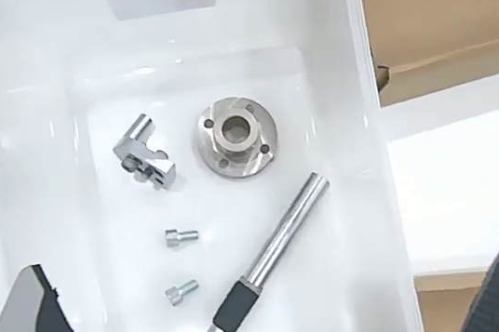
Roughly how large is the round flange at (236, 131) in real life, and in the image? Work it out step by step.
Physical span ≈ 5.7 cm
Endpoints: (236, 97), (236, 178)
Span in the image = 178 - 97 = 81 px
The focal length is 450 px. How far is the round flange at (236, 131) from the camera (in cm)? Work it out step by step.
Distance from the camera = focal length × physical span / span in the image = 450 × 5.7 / 81 = 31.7 cm
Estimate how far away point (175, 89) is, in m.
0.320
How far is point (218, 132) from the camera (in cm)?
30.7
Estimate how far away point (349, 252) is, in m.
0.319
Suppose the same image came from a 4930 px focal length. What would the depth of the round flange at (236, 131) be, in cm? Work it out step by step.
Distance from the camera = focal length × physical span / span in the image = 4930 × 5.7 / 81 = 346.9 cm
